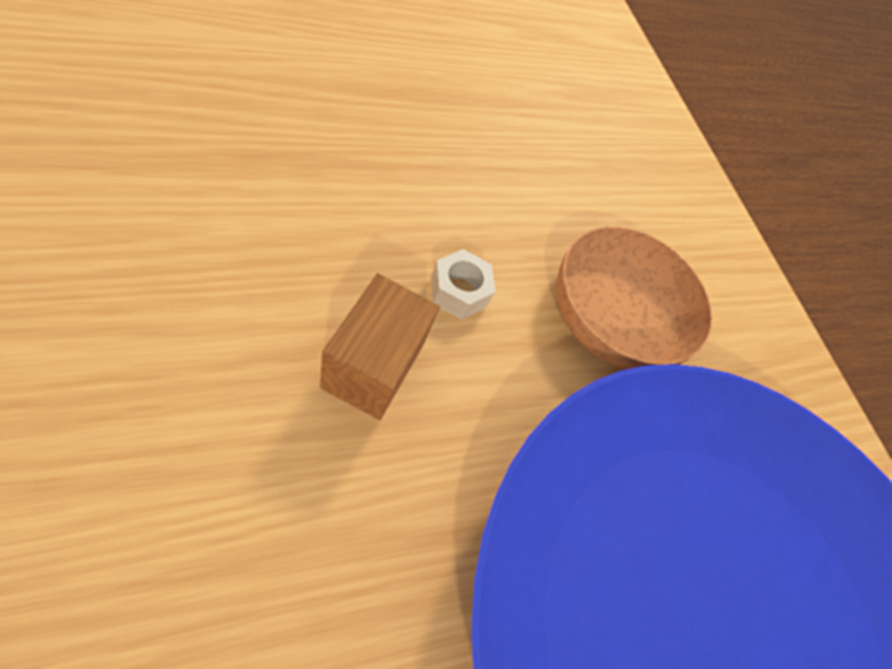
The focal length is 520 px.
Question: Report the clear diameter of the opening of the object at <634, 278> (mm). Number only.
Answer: 93

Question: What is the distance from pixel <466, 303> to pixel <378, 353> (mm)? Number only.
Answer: 73

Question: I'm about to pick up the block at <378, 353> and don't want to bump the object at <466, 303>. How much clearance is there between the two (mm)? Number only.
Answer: 27

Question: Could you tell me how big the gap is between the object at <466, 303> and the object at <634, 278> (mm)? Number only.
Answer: 39

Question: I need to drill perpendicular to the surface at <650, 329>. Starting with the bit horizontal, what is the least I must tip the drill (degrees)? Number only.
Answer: 90

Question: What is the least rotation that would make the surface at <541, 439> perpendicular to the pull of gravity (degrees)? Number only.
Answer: 41

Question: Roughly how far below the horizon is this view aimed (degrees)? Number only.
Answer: 59

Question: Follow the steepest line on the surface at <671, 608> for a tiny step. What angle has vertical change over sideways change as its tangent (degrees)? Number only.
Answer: 0

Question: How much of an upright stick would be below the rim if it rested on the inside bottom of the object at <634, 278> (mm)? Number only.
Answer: 22

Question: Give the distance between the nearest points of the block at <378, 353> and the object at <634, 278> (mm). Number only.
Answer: 82

